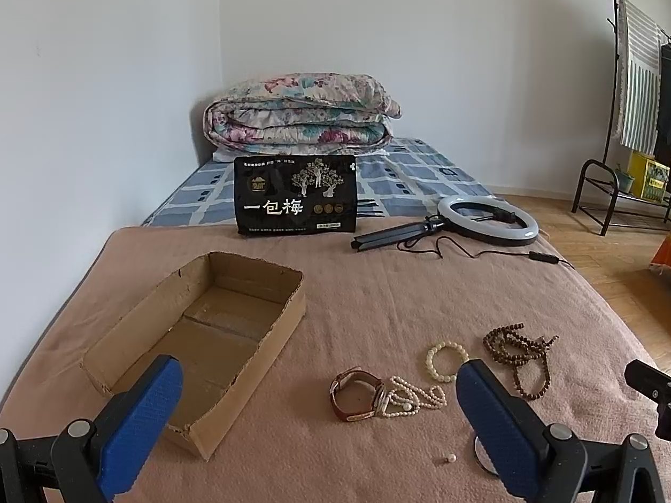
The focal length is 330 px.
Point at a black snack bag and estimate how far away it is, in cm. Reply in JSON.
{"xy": [284, 194], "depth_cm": 61.6}
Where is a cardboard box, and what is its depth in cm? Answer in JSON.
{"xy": [228, 312], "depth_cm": 44.2}
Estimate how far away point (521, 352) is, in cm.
36.6
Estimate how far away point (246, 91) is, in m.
1.060
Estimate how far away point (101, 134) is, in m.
0.566
